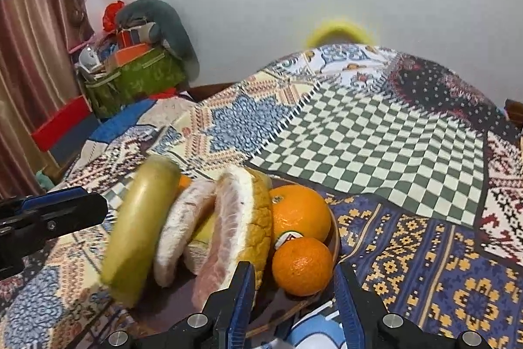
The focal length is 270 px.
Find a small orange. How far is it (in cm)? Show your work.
Position in the image: (303, 263)
Endpoints: (302, 237), (302, 296)
Size in pixels = 296 - 237 = 59 px
True size ≈ 3.6 cm
Distance from the camera = focal length × true size / size in pixels = 270 × 3.6 / 59 = 16.5 cm
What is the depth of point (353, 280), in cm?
10.3
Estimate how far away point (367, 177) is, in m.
0.265
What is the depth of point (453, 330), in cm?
14.1
